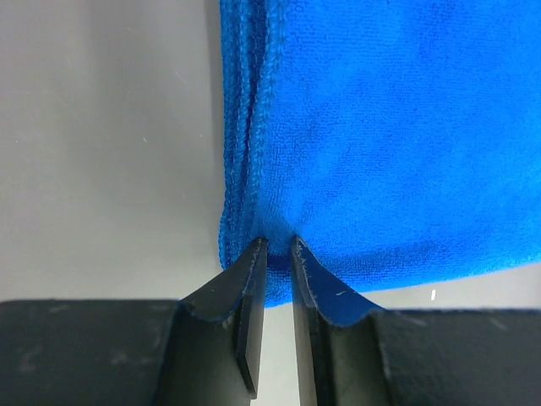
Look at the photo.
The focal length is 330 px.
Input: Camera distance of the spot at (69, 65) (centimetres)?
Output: about 10 centimetres
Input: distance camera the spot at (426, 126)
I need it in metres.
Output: about 0.14 metres
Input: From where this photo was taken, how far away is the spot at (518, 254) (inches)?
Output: about 7 inches
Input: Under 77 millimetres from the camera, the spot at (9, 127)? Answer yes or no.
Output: no
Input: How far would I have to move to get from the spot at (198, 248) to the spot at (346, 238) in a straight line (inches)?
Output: about 3 inches
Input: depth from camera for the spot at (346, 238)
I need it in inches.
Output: about 6 inches
